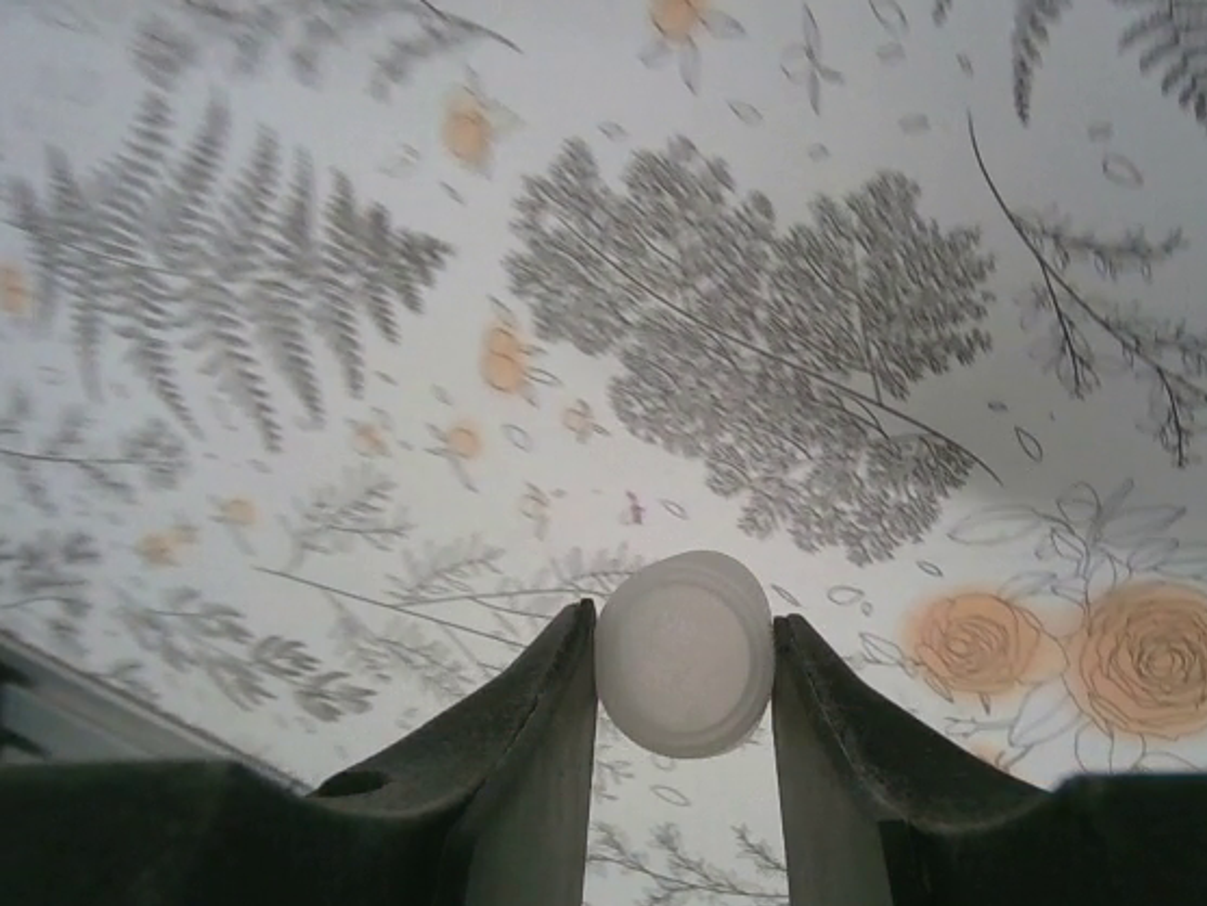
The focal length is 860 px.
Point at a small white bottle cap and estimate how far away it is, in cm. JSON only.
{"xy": [685, 655], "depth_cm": 13.5}
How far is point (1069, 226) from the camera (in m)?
0.180
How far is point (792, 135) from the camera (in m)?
0.193
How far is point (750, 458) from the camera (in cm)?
21.5
